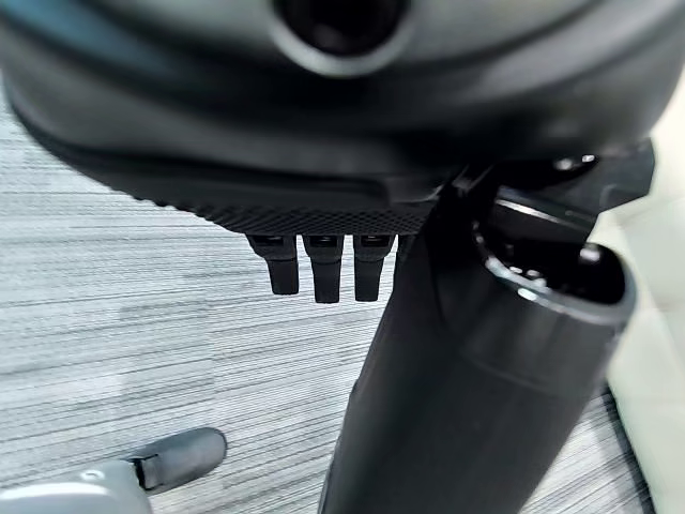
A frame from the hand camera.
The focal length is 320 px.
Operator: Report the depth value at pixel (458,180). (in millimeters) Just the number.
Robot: 63
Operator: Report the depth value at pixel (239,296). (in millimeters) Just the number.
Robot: 587
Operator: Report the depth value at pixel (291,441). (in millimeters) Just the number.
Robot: 556
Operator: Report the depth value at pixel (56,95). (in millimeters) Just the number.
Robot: 49
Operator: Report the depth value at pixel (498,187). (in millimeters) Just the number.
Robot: 60
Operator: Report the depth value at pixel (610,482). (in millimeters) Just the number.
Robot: 830
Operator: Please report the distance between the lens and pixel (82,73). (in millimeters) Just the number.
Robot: 46
